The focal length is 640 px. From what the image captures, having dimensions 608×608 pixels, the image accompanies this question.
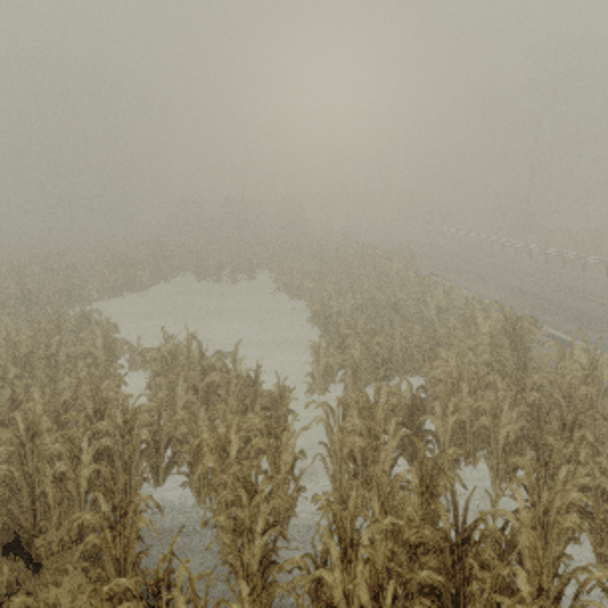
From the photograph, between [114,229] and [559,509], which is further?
[114,229]

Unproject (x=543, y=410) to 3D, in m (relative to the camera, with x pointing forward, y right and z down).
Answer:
(10.04, 3.95, 1.74)

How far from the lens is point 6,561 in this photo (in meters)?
8.24

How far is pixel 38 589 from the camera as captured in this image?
7685 millimetres

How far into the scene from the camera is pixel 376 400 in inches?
367

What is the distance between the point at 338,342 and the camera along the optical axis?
16315 mm

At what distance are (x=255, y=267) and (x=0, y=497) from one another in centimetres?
2631

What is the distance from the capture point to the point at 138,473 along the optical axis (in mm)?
10238

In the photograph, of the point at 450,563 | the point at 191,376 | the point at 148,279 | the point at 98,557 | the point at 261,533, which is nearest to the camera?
the point at 450,563

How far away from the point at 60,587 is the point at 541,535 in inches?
206

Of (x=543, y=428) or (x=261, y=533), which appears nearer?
(x=261, y=533)

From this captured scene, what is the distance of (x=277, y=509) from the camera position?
8.60m

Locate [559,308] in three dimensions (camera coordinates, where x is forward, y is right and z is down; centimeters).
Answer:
(2039, 862, 16)

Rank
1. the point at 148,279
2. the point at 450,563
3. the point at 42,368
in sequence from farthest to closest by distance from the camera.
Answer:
the point at 148,279 > the point at 42,368 > the point at 450,563

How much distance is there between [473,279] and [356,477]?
64.5ft

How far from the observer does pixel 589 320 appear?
1849 centimetres

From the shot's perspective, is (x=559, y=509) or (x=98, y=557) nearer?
(x=559, y=509)

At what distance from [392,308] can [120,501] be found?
13.4 meters

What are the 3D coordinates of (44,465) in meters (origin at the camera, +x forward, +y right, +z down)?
(8.56, -3.18, 2.02)

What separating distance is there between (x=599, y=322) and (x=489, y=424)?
10.9 m

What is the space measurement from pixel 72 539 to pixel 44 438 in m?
1.29
